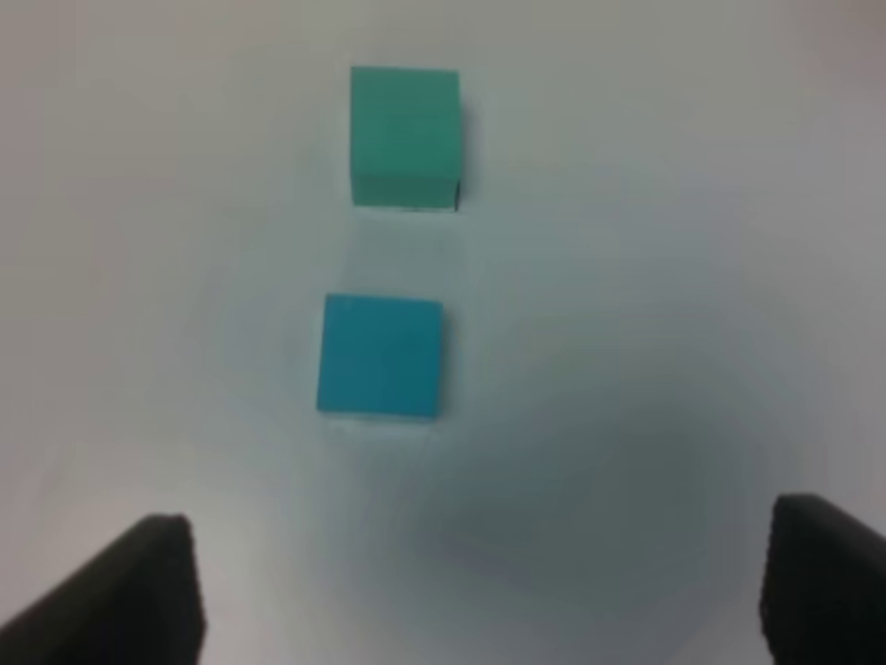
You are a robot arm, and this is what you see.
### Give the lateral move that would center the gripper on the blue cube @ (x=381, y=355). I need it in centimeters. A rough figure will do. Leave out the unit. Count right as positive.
-2

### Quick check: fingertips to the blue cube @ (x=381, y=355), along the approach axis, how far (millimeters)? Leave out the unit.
157

